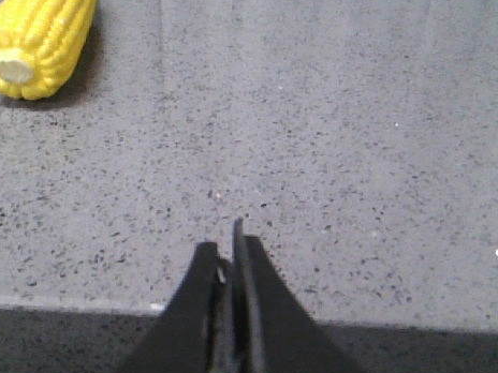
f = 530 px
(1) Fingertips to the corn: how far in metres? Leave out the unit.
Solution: 0.193
